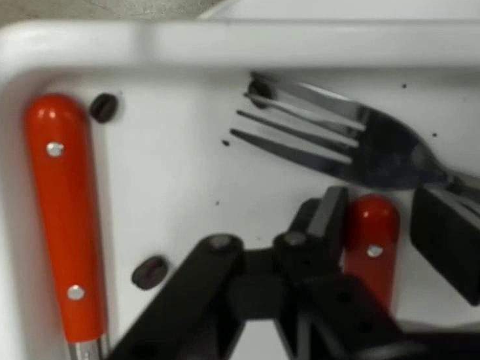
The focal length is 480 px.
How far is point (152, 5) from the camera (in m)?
0.872
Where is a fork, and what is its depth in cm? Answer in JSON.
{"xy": [393, 150], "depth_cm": 15.3}
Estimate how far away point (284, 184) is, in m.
0.159
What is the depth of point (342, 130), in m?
0.151
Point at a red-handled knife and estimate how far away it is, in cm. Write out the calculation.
Location: (63, 220)
Edge pixels: (53, 94), (78, 344)
Size in pixels = √((78 − 53)² + (344 − 94)²) = 251 px
Physical size ≈ 8.5 cm
Distance from the camera = focal length × physical size ÷ size in pixels = 480 × 8.5 ÷ 251 = 16.3 cm
